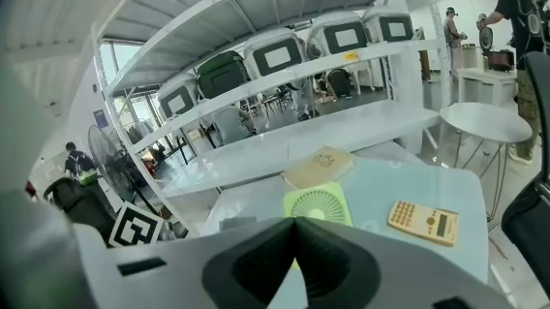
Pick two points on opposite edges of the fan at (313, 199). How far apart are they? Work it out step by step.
Actual span ≈ 13.6 cm
Opposite edges: (284, 195), (347, 204)
Span in pixels = √((347 - 284)² + (204 - 195)²) = 64 px
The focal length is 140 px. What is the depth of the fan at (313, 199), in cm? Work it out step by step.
Distance = focal length × actual span / span in pixels = 140 × 13.6 / 64 = 29.8 cm
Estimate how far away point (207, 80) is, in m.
0.715
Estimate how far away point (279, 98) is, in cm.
418.8
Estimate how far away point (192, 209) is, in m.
1.626
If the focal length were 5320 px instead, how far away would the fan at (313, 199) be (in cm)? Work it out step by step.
Distance = focal length × actual span / span in pixels = 5320 × 13.6 / 64 = 1130.5 cm
